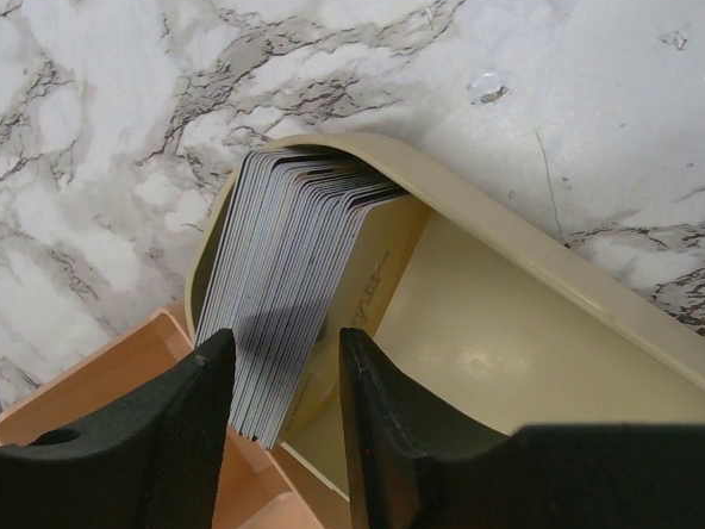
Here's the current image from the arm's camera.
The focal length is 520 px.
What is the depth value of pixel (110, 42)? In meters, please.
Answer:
I'd estimate 0.218 meters.
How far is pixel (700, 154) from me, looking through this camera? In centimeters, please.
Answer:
14.4 centimeters, roughly.
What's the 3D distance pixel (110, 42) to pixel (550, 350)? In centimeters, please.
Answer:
~21.5 centimeters
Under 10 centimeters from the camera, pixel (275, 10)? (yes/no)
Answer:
No
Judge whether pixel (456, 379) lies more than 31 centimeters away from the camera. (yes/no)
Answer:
No
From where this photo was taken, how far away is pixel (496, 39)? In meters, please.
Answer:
Pixel (496, 39) sits about 0.157 meters away.
